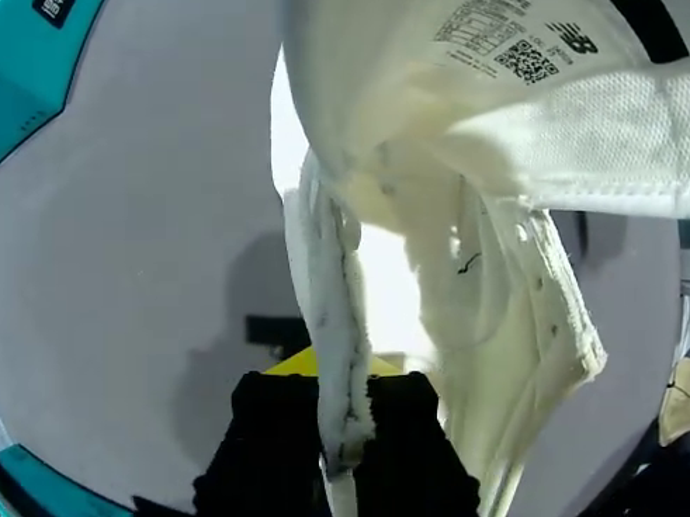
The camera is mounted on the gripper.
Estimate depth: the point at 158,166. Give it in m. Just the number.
0.160
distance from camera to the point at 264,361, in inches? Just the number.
6.3
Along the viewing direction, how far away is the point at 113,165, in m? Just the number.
0.159
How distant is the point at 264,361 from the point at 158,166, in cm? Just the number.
14.1
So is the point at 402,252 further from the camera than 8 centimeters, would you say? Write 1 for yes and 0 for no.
1
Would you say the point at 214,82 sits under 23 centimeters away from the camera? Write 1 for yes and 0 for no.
1
